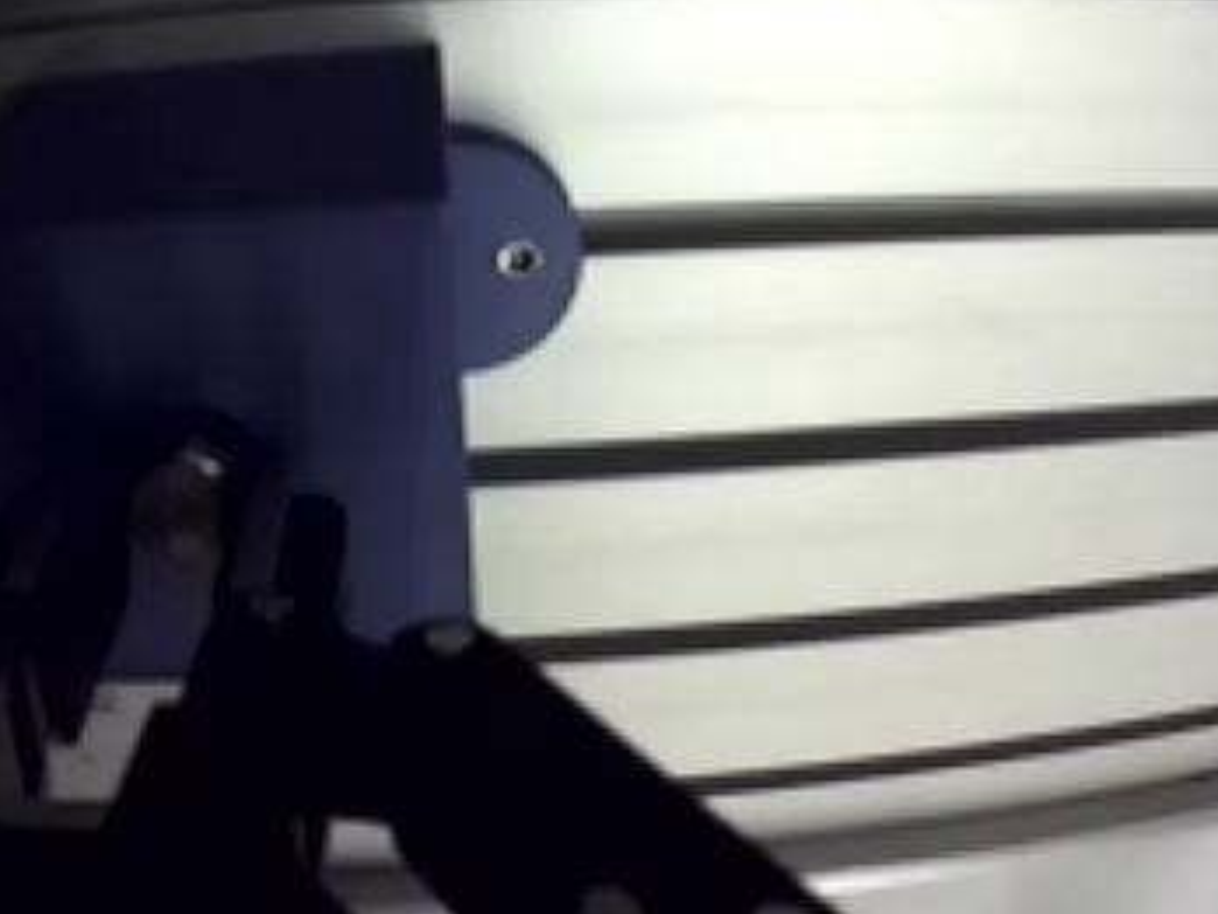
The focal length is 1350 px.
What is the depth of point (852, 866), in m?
0.323
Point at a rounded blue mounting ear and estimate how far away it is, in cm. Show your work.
Location: (512, 222)
Opposite edges: (506, 137), (525, 349)
Size in pixels = √((525 − 506)² + (349 − 137)²) = 213 px
Physical size ≈ 3.9 cm
Distance from the camera = focal length × physical size / size in pixels = 1350 × 3.9 / 213 = 24.7 cm
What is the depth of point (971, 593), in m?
0.287
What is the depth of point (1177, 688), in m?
0.305
